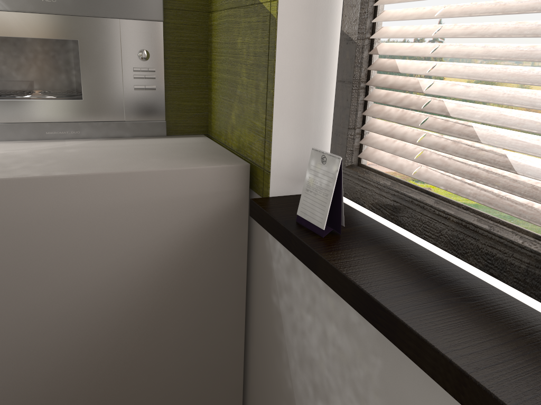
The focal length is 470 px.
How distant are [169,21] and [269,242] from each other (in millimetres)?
819

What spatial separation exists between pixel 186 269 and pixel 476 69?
879 millimetres

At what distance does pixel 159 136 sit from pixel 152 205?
18.5 inches

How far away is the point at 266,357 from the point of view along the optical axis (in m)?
1.36

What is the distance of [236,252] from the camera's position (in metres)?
1.36

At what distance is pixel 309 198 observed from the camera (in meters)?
1.03

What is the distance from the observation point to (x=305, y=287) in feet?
3.58

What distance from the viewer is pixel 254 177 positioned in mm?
1319

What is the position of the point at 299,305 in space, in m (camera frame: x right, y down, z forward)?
(0.07, 0.25, 1.13)

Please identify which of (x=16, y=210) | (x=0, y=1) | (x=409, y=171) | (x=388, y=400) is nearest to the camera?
(x=388, y=400)

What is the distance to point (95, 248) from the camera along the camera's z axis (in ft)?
3.91

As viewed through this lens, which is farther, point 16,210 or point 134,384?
point 134,384

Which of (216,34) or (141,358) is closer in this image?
(141,358)

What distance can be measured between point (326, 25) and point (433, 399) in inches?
34.2

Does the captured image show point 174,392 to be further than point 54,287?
Yes

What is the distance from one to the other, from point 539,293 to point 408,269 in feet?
0.70

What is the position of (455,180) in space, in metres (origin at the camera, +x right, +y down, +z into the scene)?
(0.36, -0.04, 0.91)

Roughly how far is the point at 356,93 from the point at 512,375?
0.73 meters

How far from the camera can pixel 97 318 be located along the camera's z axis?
1.25 meters

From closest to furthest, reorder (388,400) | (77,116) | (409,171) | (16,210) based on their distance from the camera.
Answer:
(388,400), (409,171), (16,210), (77,116)

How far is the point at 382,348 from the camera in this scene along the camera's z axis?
834mm

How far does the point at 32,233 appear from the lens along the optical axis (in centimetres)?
112

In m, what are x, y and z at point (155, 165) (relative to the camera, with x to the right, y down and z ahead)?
(-0.30, -0.10, 1.23)
